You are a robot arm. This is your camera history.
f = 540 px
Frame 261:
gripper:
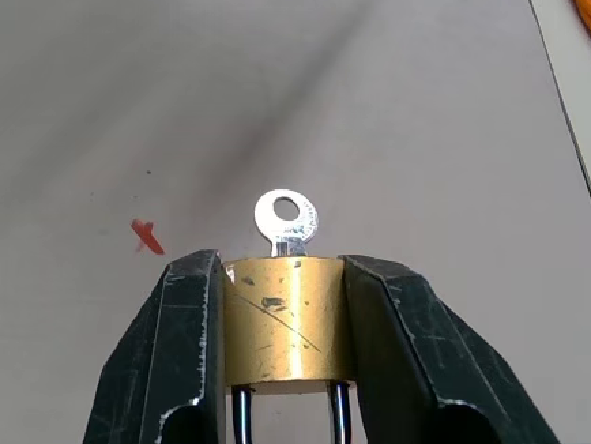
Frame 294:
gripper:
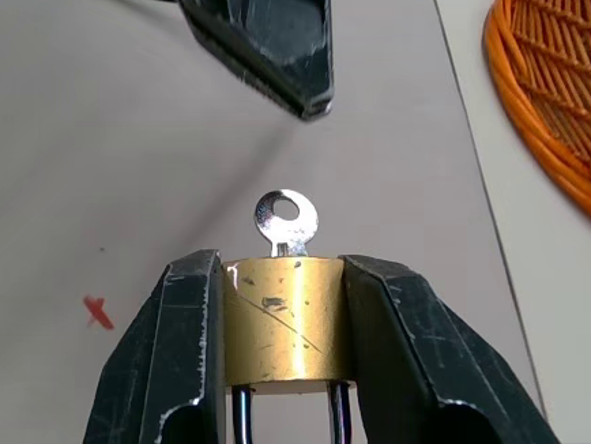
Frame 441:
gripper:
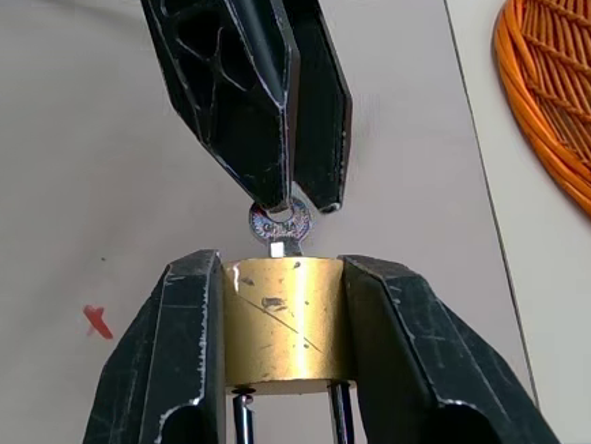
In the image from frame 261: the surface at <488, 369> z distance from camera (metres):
0.068
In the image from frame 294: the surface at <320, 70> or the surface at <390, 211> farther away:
surface at <390, 211>
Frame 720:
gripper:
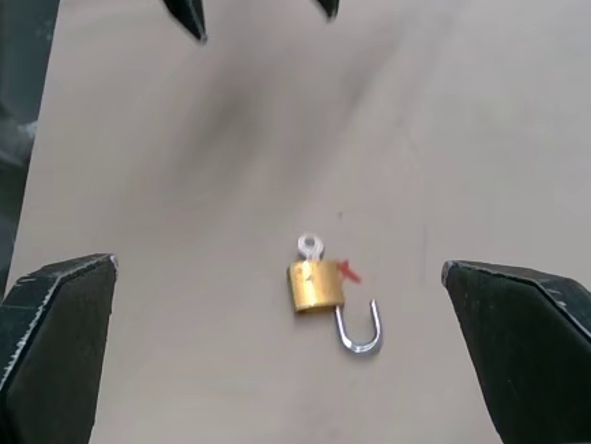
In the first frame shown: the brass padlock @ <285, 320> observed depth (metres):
0.090
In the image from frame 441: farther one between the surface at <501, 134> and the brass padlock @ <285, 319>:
surface at <501, 134>
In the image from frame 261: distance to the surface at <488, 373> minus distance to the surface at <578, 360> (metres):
-0.163
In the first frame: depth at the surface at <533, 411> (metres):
0.066
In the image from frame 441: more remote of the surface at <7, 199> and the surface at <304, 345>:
surface at <7, 199>
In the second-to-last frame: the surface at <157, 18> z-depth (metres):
0.100
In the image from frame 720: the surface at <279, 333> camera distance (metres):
0.239
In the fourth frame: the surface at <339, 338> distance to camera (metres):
0.239
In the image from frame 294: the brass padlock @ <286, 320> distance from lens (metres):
0.091
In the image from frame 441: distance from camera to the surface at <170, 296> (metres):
0.083
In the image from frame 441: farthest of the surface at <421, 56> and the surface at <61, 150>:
surface at <421, 56>
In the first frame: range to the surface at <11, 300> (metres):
0.158
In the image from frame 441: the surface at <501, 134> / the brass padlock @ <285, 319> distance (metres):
0.312
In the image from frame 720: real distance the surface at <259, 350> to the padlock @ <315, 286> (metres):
0.039
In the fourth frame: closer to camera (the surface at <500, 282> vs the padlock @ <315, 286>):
surface at <500, 282>
